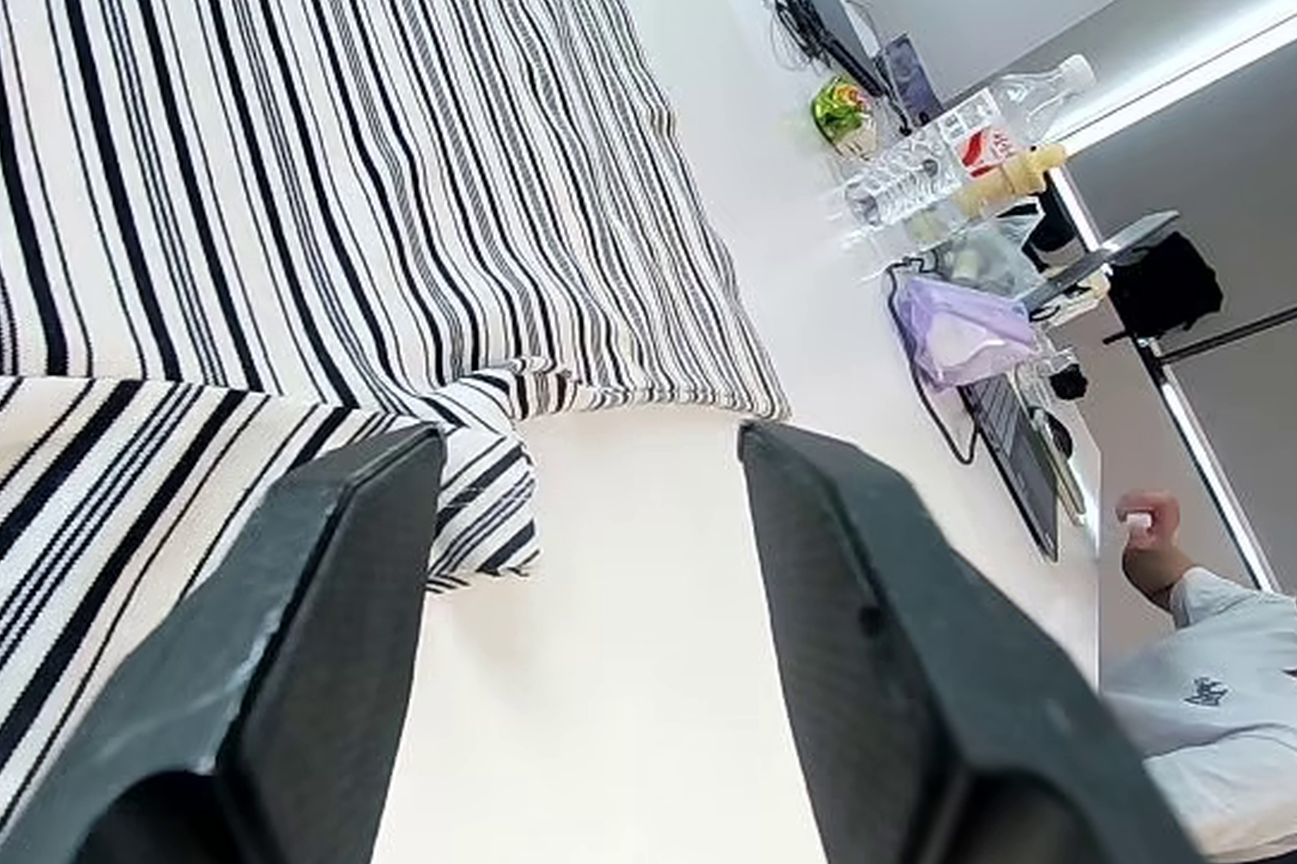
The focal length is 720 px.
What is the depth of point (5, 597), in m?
0.113
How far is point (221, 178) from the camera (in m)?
0.176
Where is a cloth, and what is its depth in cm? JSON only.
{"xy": [257, 120], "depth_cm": 19.2}
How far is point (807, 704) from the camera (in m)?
0.078
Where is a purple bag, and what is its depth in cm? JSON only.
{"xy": [965, 336], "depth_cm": 66.5}
